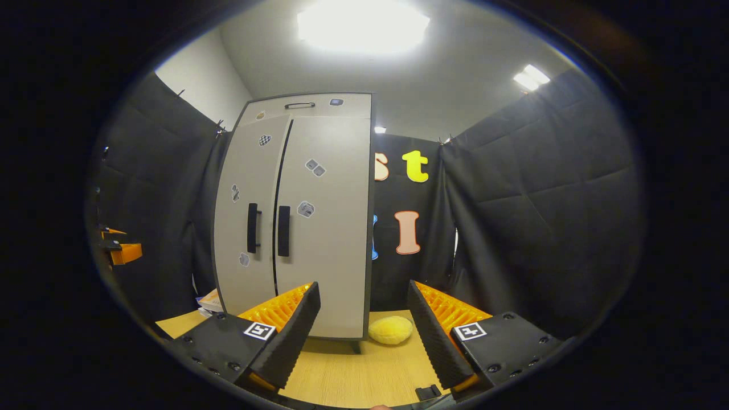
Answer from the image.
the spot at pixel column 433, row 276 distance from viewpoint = 1065 mm.
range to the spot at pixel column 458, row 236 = 1053 mm.
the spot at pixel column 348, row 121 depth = 538 mm.
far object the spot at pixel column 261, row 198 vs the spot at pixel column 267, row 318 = The spot at pixel column 261, row 198.
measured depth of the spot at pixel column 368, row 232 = 488 mm.
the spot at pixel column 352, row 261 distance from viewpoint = 470 mm.
